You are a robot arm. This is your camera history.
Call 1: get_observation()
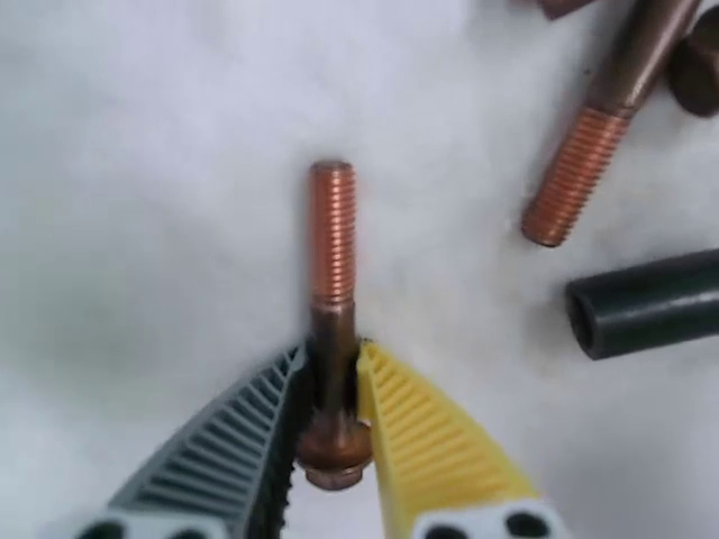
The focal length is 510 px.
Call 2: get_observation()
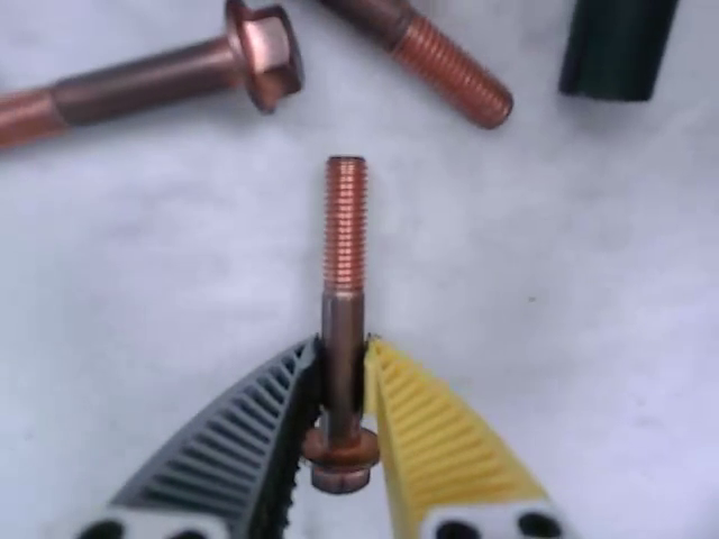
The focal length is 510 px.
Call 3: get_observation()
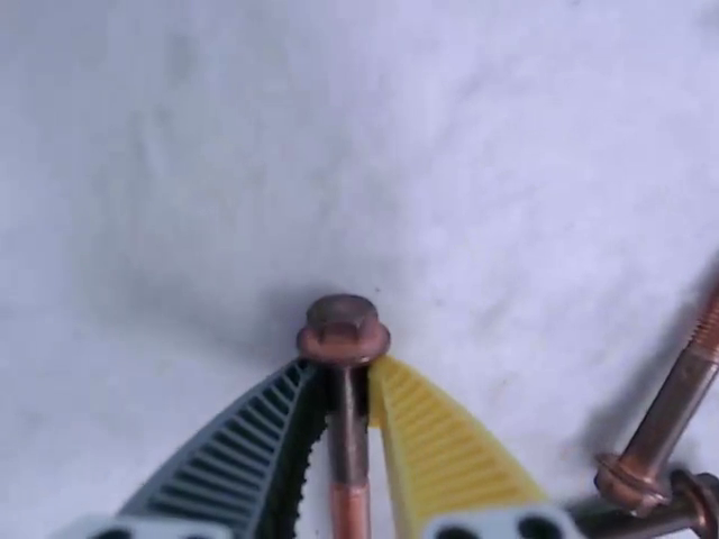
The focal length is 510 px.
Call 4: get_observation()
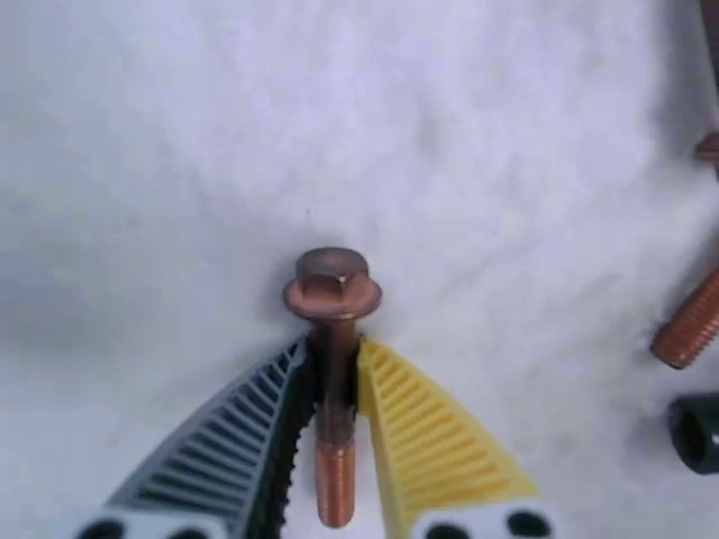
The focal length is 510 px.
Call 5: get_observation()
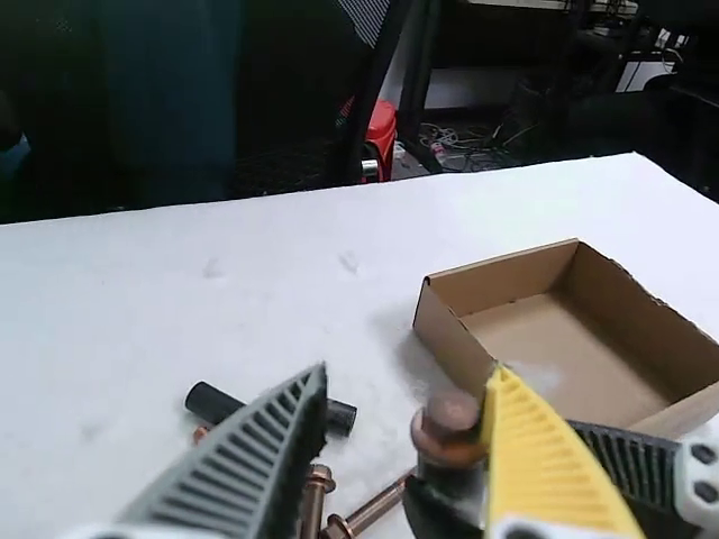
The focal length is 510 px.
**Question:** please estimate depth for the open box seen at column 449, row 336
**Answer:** 39.6 centimetres from the camera.

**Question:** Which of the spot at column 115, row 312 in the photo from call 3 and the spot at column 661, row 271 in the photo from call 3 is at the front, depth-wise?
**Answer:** It looks like the spot at column 115, row 312 in the photo from call 3 is nearer.

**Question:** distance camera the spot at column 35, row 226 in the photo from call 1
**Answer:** Looks like 12.0 centimetres.

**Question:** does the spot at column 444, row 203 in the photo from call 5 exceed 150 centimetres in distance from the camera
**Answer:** No

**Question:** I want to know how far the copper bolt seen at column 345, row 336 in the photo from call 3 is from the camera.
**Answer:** Estimated at 11.4 centimetres.

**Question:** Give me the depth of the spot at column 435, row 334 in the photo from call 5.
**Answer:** 41.4 centimetres.

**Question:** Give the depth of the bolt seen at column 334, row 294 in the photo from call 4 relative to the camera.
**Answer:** The depth is 10.8 centimetres.

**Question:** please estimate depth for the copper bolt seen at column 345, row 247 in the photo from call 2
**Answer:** Somewhere near 11.3 centimetres.

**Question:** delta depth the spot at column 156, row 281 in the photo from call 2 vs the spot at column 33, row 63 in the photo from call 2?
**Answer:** By about 2.4 centimetres.

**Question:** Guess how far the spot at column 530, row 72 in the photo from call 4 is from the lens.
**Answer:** It's 10.7 centimetres away.

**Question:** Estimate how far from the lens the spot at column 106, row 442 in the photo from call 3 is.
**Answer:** That's 12.9 centimetres.

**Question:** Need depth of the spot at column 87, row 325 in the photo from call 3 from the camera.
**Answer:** Approximately 12.1 centimetres.

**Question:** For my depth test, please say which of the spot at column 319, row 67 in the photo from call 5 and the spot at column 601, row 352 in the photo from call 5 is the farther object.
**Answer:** The spot at column 319, row 67 in the photo from call 5 is further away.

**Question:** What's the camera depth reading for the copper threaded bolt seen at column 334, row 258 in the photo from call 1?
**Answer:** The camera is 11.6 centimetres from the copper threaded bolt seen at column 334, row 258 in the photo from call 1.

